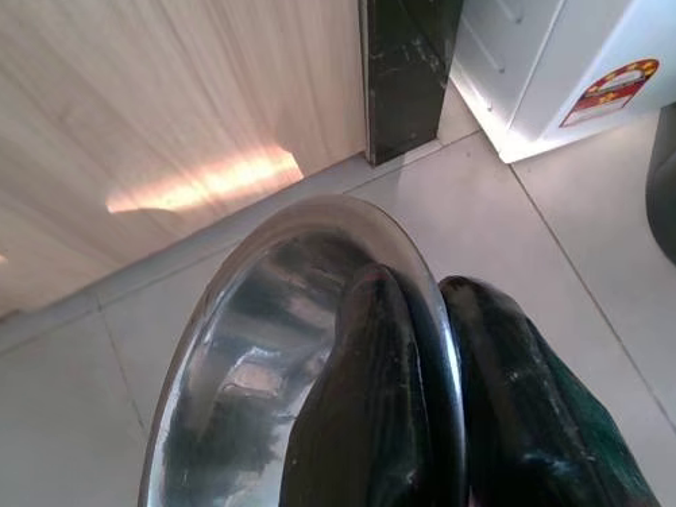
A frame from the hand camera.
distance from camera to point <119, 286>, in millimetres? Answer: Somewhere near 730 millimetres.
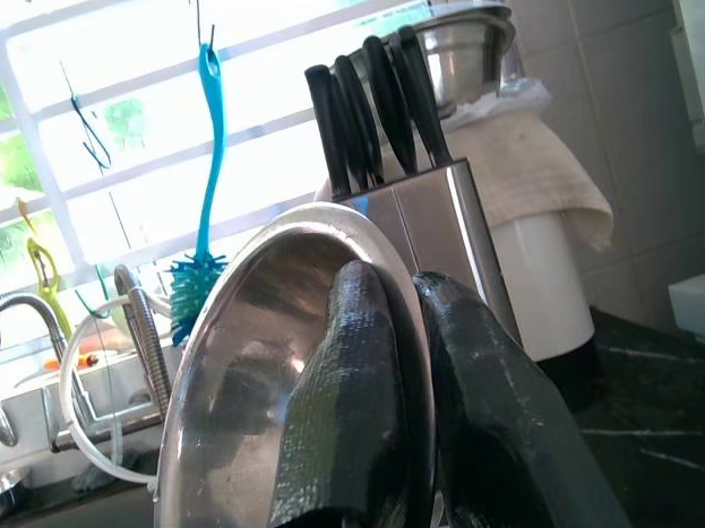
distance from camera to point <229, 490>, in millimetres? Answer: Somewhere near 164 millimetres.
